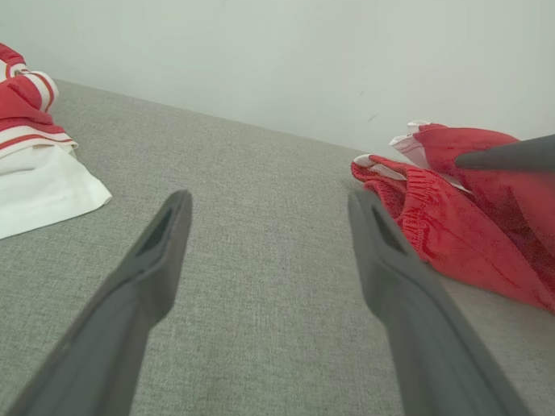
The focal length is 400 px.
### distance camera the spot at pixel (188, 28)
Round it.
54 cm.

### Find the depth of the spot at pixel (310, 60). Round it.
58 cm.

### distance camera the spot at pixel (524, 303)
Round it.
30 cm.

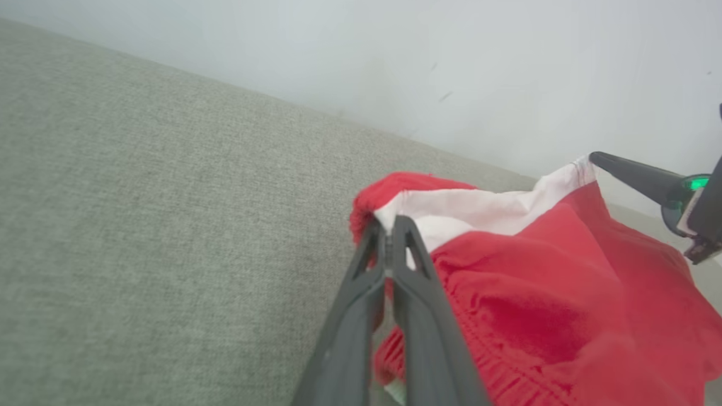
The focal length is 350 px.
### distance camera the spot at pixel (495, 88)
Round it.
44 cm.

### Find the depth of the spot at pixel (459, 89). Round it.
44 cm.

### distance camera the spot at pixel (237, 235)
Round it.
15 cm.

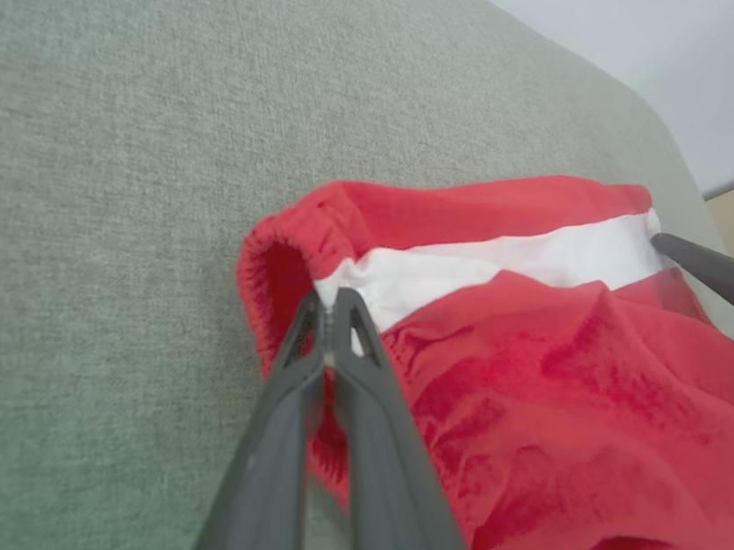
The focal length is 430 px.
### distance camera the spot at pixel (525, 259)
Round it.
21 cm.

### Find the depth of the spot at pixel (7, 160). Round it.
9 cm.

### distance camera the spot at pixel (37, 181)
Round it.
10 cm.

